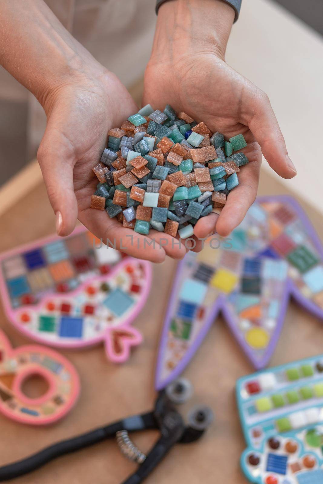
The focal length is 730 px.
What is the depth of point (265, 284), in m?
0.65
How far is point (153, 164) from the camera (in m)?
0.55
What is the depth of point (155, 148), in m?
0.57
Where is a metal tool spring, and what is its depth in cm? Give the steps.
Pixel: (129, 447)
Opposite edges: (117, 432), (142, 463)
Apparent span = sqrt((142 - 117)^2 + (463 - 432)^2) = 40 px
Actual span ≈ 3.2 cm
Distance from the camera = focal length * actual span / apparent span = 730 * 3.2 / 40 = 58.4 cm
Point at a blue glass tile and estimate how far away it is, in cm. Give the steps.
Pixel: (118, 302)
Opposite edges: (103, 302), (133, 301)
Apparent span = sqrt((133 - 103)^2 + (302 - 301)^2) = 30 px
Actual span ≈ 2.7 cm
Distance from the camera = focal length * actual span / apparent span = 730 * 2.7 / 30 = 65.7 cm
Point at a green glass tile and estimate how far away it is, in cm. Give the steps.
Pixel: (302, 258)
Opposite edges: (288, 253), (317, 263)
Apparent span = sqrt((317 - 288)^2 + (263 - 253)^2) = 31 px
Actual span ≈ 2.7 cm
Distance from the camera = focal length * actual span / apparent span = 730 * 2.7 / 31 = 63.6 cm
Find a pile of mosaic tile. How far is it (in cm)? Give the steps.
Pixel: (166, 172)
Opposite edges: (96, 187), (246, 156)
Apparent span = sqrt((246 - 96)^2 + (187 - 156)^2) = 153 px
Actual span ≈ 11.5 cm
Distance from the camera = focal length * actual span / apparent span = 730 * 11.5 / 153 = 54.9 cm
